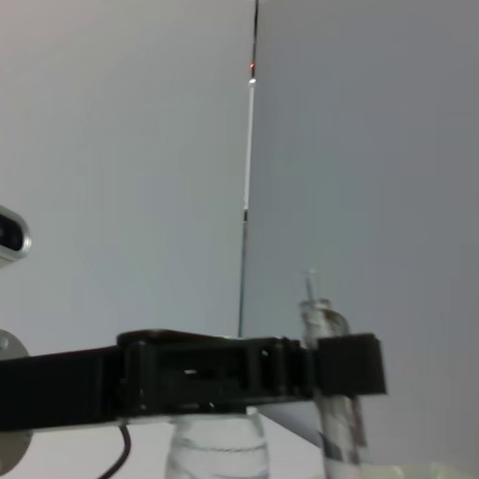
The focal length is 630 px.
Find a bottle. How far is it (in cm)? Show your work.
Pixel: (216, 453)
Endpoints: (170, 443), (266, 443)
Size in the image = 266 - 170 = 96 px
True size ≈ 5.4 cm
Depth = focal length × true size / size in the image = 630 × 5.4 / 96 = 35.4 cm
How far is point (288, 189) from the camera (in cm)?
74.6
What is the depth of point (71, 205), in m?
0.73
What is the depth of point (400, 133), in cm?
58.4
